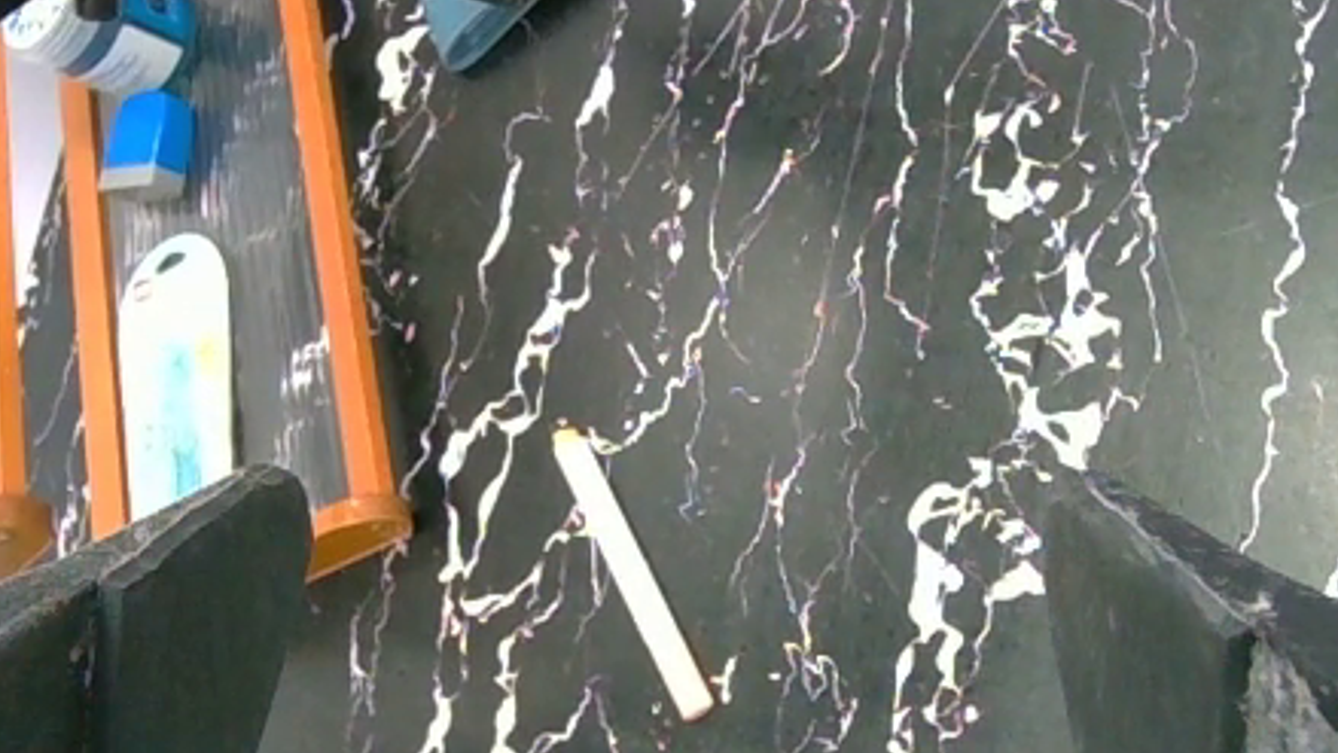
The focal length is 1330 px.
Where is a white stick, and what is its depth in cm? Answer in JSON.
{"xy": [574, 449], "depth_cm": 51.6}
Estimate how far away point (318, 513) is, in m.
0.54
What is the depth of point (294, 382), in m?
0.59
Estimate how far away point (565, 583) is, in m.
0.51
